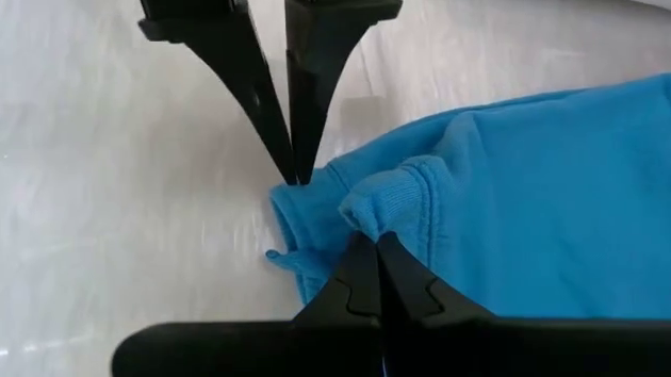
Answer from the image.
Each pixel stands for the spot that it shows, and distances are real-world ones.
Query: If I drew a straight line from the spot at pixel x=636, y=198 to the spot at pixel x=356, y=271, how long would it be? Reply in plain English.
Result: About 208 mm, straight-line.
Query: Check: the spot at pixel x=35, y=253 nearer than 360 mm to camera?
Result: Yes.
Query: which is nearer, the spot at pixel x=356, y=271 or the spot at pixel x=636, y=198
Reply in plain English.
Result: The closer one is the spot at pixel x=356, y=271.
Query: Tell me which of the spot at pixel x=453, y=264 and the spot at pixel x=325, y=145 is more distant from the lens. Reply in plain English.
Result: It's the spot at pixel x=325, y=145.
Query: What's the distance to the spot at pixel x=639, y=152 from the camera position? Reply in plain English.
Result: Close to 202 mm.
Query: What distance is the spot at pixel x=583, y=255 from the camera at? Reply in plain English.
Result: About 184 mm.
